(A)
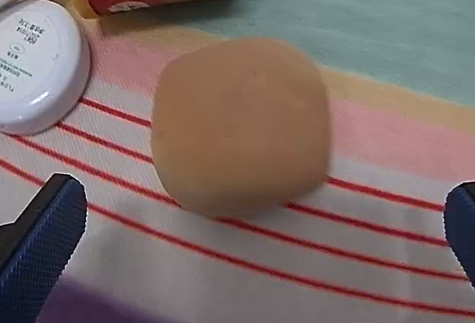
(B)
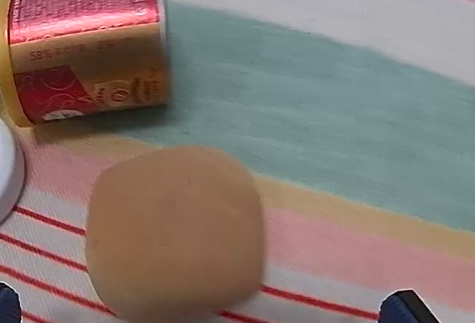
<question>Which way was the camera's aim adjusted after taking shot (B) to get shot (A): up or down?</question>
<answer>down</answer>
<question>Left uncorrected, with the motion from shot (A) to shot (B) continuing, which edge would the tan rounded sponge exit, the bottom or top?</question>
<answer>bottom</answer>
